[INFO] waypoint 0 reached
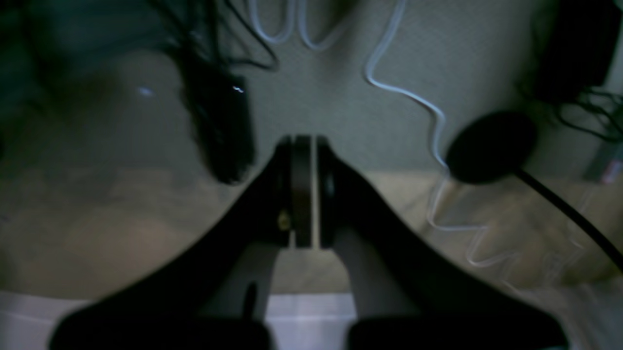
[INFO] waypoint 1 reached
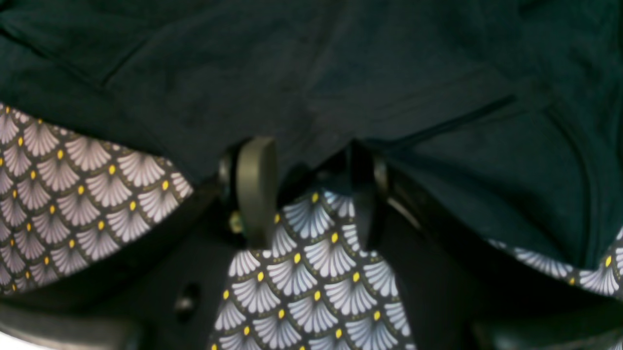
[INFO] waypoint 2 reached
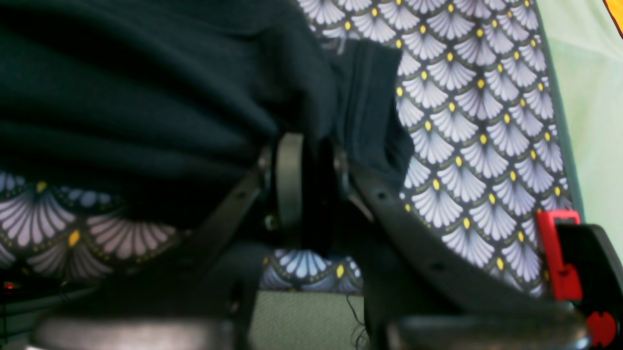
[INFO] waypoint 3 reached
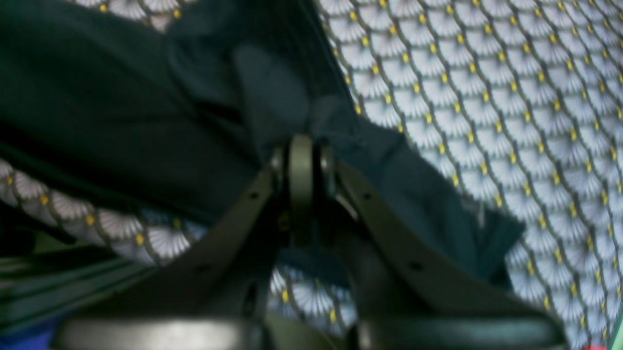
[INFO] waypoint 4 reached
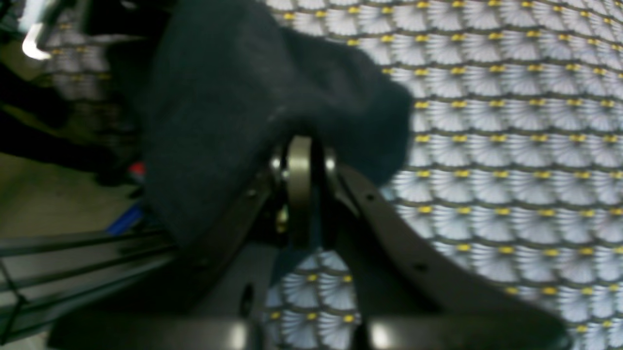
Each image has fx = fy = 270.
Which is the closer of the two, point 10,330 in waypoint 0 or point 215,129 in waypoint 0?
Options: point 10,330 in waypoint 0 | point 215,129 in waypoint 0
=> point 215,129 in waypoint 0
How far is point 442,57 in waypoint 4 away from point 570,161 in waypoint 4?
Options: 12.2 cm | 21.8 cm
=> 12.2 cm
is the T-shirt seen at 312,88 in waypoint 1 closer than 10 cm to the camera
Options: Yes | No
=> No
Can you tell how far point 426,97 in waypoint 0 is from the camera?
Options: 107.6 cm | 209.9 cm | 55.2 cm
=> 55.2 cm
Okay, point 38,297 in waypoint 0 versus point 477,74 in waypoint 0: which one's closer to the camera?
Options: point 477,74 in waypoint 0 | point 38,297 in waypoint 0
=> point 477,74 in waypoint 0
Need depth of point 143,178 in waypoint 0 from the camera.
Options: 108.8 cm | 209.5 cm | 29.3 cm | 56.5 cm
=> 56.5 cm
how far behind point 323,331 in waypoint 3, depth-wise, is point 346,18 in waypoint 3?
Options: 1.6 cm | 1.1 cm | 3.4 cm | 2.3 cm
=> 3.4 cm
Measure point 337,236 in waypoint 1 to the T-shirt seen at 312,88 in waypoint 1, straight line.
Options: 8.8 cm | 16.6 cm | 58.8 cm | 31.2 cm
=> 8.8 cm
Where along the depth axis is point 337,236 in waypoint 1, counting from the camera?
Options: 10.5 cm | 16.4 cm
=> 16.4 cm
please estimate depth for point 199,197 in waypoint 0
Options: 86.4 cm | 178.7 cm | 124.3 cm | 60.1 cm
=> 60.1 cm
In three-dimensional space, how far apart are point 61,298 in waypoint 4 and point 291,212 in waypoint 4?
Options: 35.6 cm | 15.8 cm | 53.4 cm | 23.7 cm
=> 23.7 cm
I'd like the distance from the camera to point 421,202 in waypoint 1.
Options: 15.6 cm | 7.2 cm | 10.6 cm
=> 7.2 cm
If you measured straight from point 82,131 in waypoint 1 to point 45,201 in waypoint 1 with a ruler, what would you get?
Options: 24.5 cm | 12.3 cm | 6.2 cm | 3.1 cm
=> 6.2 cm
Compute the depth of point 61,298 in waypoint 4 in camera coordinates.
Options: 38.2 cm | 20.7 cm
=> 20.7 cm
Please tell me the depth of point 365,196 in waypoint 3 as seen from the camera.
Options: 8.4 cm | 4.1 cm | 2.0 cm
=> 8.4 cm
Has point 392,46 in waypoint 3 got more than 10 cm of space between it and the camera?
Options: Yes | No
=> Yes
